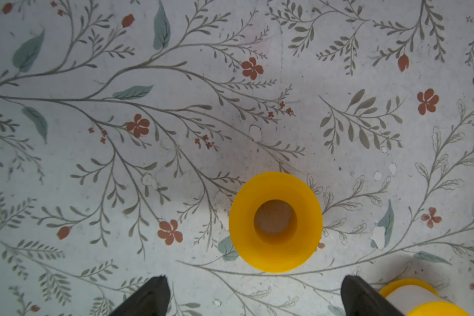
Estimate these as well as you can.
how far ahead of the gripper tips is the yellow spool at (x=261, y=189) along its axis Answer: Close to 41 mm.
Give the two-axis move, ignoring depth, that centers the gripper on the yellow spool at (x=261, y=189). Answer: Adjust 0 mm right and 26 mm up.
